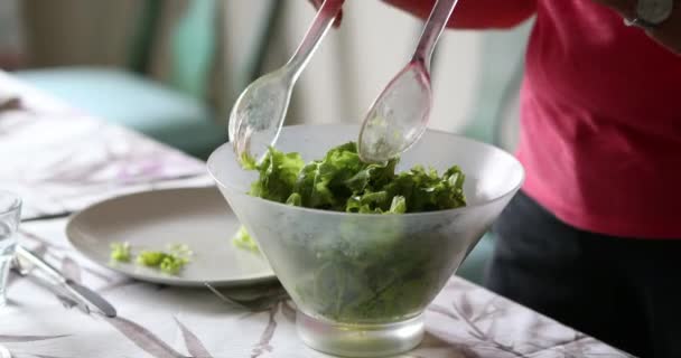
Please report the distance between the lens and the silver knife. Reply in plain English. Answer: Maybe 126 cm.
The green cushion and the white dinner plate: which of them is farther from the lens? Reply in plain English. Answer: The more distant is the green cushion.
